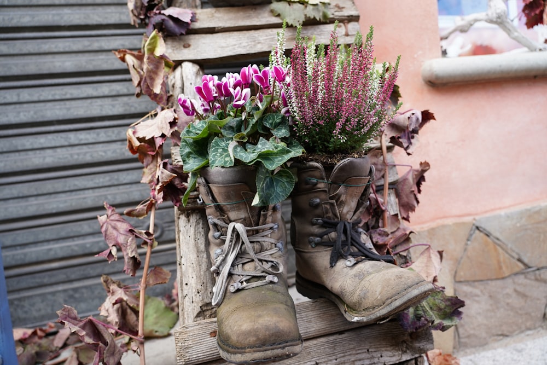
farthest of the boot sole near <378, 312> and the wooden plank near <245, 43>: The wooden plank
viewer distance to the vine stem near <384, 179>: 132cm
the worn leather boot near <344, 245> maximum length: 32cm
the heather plant near <338, 94> physical width: 22cm
the worn leather boot near <344, 245> depth: 110cm
